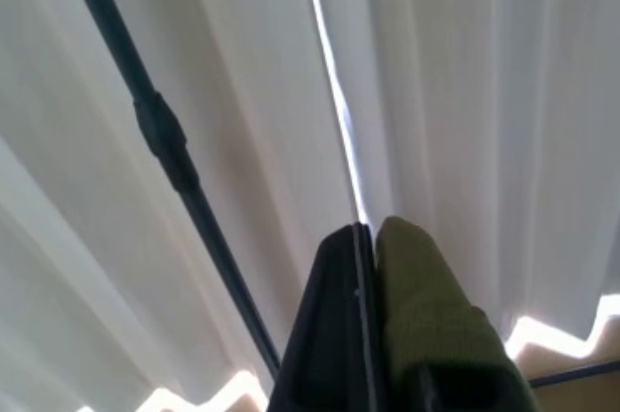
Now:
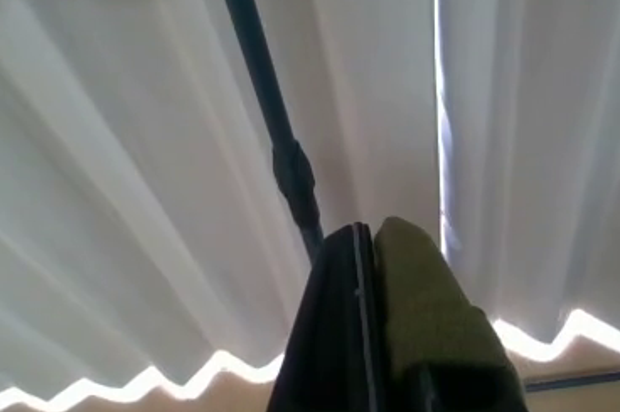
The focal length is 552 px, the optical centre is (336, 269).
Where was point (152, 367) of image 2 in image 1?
[86, 407]
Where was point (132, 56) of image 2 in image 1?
[10, 47]
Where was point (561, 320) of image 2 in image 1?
[508, 328]
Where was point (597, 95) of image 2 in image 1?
[492, 68]
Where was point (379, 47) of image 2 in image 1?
[264, 28]
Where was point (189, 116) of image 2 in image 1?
[84, 114]
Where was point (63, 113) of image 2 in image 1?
out of view
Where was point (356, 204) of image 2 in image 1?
[273, 204]
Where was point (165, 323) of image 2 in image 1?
[95, 348]
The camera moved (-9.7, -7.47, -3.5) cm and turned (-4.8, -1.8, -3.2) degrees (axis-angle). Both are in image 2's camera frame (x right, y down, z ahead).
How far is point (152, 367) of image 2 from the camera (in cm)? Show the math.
Match in image 1: (86, 407)
Lens distortion: small
With the camera's turn undone = (86, 407) rotated by (4.8, 1.8, 3.2) degrees = (105, 344)
Disparity in x = 105 - 152 = -47 px
Pixels from centre = 105 - 336 = -231 px
Depth = (focal length × move right - pixels from centre × move ahead) / disparity = (552 × (-9.7) - (-231) × (-3.5)) / (-47) = (-5354.4 - 808.5) / (-47) = -6162.9 / (-47) = 131.1 cm
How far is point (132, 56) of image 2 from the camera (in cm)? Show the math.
Match in image 1: (10, 47)
Lens distortion: small
With the camera's turn undone = (10, 47) rotated by (4.8, 1.8, 3.2) degrees = (35, -22)
Disparity in x = 35 - 132 = -97 px
Pixels from centre = 35 - 336 = -301 px
Depth = (focal length × move right - pixels from centre × move ahead) / disparity = (552 × (-9.7) - (-301) × (-3.5)) / (-97) = (-5354.4 - 1053.5) / (-97) = -6407.9 / (-97) = 66.1 cm
